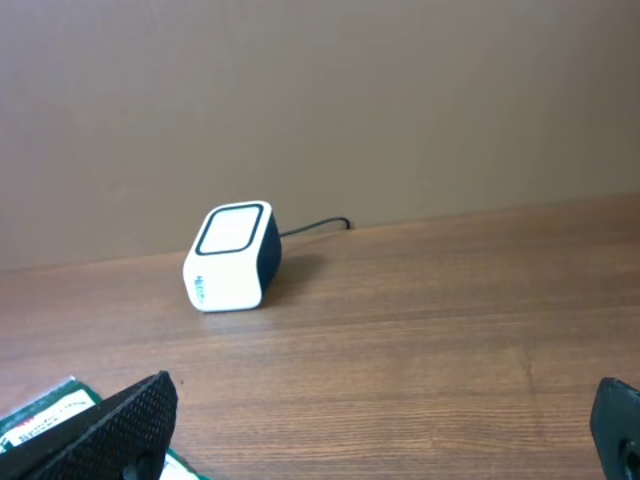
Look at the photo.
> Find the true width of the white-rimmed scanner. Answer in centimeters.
10.7 cm
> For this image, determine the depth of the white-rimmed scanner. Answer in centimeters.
47.6 cm
